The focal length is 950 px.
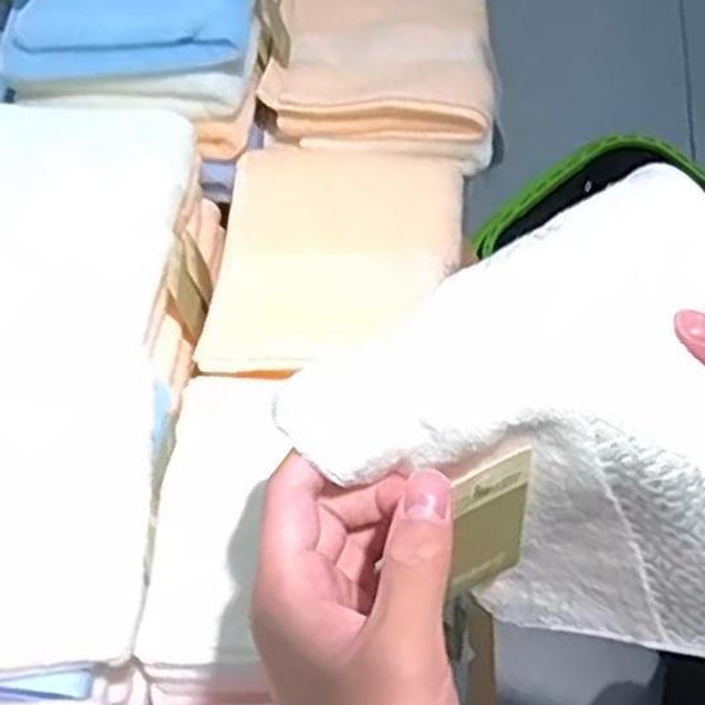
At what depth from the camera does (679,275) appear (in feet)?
1.14

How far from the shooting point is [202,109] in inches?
26.83

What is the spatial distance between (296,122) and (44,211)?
19.0cm

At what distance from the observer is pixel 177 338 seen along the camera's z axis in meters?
0.66

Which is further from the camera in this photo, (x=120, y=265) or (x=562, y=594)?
(x=120, y=265)

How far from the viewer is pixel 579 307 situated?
0.34 metres

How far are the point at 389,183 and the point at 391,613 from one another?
18.11 inches

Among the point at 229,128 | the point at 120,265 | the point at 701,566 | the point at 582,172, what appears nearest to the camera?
the point at 701,566

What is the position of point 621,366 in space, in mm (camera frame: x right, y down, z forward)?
(96, 5, 334)

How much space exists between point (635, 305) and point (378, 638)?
0.502 feet

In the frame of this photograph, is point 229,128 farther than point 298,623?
Yes

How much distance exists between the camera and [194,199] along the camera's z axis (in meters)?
0.71

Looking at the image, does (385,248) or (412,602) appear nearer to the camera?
(412,602)

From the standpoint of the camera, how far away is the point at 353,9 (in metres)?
0.80

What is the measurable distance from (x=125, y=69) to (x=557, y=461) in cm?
45.9

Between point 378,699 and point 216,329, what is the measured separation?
0.42m

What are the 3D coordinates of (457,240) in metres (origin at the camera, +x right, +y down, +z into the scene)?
(0.076, -0.081, 0.683)

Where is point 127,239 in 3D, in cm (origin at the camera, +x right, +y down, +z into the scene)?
(-14.7, -7.4, 63.7)

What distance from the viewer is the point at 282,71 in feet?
2.37

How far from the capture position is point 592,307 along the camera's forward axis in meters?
0.34

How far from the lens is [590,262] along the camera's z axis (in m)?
0.35

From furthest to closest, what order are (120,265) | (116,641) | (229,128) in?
1. (229,128)
2. (120,265)
3. (116,641)

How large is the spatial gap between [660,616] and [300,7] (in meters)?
0.59
